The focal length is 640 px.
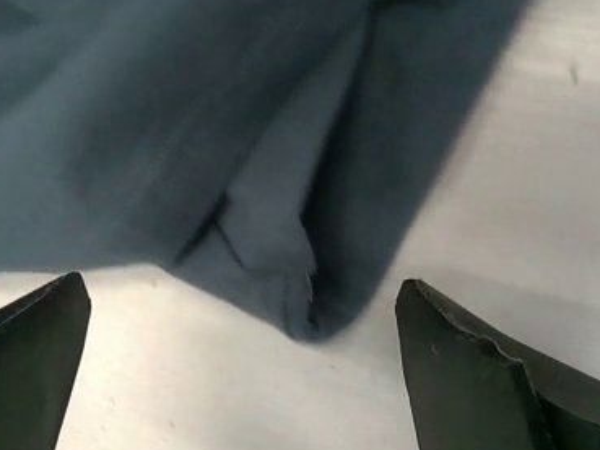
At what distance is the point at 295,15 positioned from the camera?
0.487 ft

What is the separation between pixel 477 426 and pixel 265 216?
8.0cm

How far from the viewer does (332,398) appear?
19.0cm

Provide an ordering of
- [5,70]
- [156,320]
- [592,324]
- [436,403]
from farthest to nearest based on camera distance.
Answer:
1. [156,320]
2. [5,70]
3. [592,324]
4. [436,403]

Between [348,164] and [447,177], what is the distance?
0.086ft

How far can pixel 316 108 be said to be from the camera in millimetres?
168

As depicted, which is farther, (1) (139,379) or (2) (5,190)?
(1) (139,379)

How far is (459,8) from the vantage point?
151 mm

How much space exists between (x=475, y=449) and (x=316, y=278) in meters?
0.085

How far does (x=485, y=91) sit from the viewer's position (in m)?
0.161

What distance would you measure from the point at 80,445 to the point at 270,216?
136 millimetres

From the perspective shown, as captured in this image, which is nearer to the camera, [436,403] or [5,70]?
[436,403]

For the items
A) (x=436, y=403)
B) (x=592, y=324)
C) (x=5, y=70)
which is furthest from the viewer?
(x=5, y=70)

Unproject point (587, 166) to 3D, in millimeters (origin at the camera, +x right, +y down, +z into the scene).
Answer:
(68, -14, 154)

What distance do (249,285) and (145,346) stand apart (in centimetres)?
6.8

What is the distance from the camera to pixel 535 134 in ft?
0.518

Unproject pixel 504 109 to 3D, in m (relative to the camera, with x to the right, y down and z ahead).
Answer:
(0.051, -0.029, 0.160)

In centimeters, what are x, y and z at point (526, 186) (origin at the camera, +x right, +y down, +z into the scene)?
(5.6, -1.0, 16.0)

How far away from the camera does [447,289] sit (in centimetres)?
17.2

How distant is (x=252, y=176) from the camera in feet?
0.580

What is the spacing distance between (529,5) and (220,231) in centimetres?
9.9

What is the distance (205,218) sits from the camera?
0.185 m

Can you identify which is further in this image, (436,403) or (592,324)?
(592,324)
